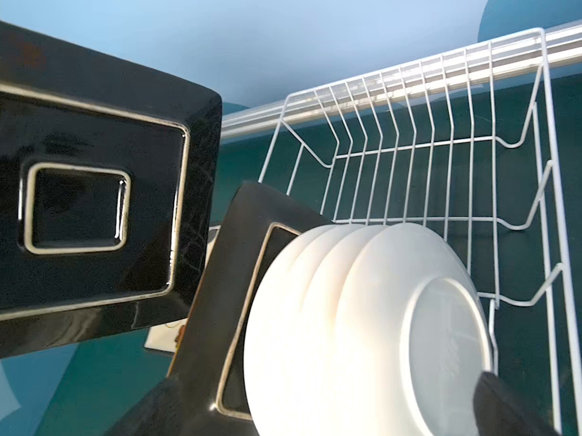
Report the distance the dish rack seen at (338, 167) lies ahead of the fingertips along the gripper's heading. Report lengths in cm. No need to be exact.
Approximately 43 cm.
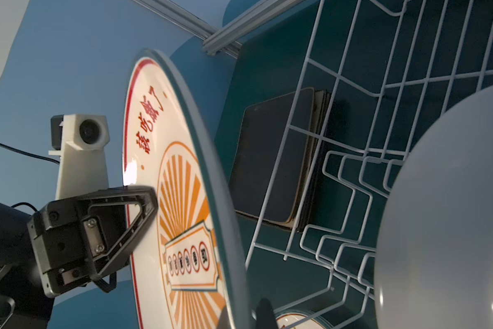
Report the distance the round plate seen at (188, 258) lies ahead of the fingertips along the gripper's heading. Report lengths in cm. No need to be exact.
Approximately 6 cm.
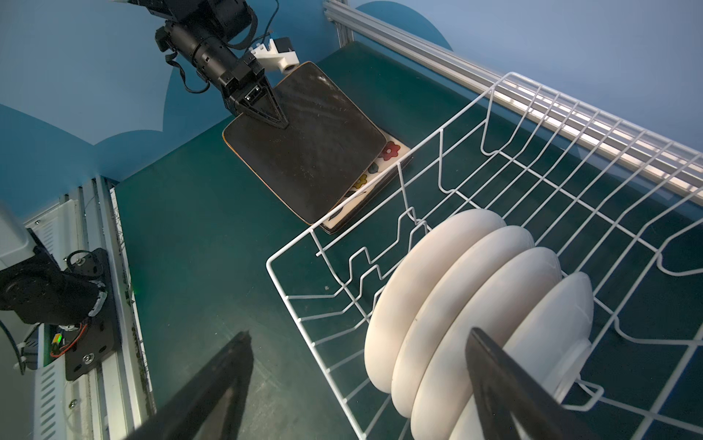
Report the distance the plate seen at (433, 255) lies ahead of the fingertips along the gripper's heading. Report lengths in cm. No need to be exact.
Approximately 9 cm.
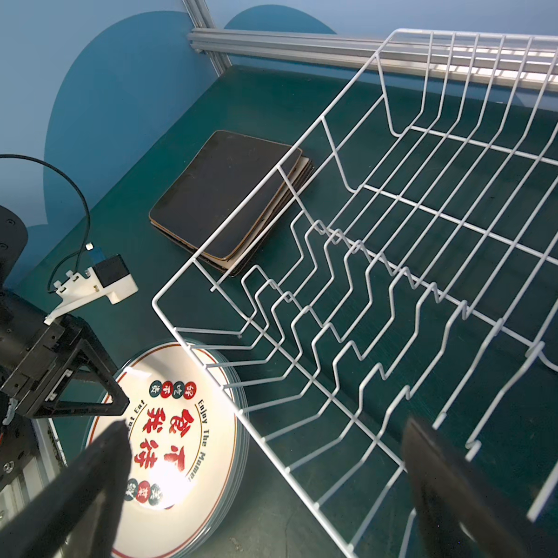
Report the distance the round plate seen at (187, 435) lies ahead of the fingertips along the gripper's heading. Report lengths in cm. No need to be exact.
Approximately 17 cm.
